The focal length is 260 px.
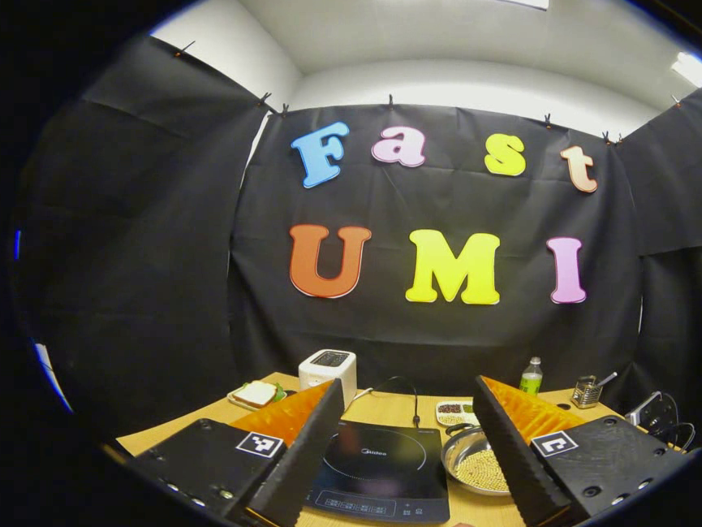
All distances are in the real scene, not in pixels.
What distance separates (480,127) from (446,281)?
2.771 ft

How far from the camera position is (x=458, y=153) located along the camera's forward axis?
3.085 feet

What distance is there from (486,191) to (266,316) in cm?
100.8

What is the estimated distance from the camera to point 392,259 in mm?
922

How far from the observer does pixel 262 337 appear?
3.081 feet

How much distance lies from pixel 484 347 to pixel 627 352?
630 mm

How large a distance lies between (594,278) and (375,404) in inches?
37.46

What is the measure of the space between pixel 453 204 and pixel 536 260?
0.404 metres

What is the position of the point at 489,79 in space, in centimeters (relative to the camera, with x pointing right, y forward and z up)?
(81.3, 114.2, 145.6)

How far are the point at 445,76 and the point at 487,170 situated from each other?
1.032m

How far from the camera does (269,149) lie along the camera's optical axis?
3.581 feet

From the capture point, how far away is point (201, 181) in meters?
0.854

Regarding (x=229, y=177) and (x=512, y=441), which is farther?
(x=229, y=177)

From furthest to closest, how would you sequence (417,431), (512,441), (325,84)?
(325,84), (417,431), (512,441)

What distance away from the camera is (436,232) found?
89.6cm

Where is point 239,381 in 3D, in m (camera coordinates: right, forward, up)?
(-0.494, 0.899, -0.526)

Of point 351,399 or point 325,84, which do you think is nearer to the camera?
point 351,399

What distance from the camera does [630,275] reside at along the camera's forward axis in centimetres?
57.9

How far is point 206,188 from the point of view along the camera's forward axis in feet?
2.885

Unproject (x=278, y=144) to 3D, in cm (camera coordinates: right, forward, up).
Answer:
(-38.1, 110.2, 63.8)

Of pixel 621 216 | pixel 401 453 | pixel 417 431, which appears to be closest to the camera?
pixel 401 453

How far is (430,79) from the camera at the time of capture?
1225 mm

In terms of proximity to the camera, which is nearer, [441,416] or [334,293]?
[441,416]
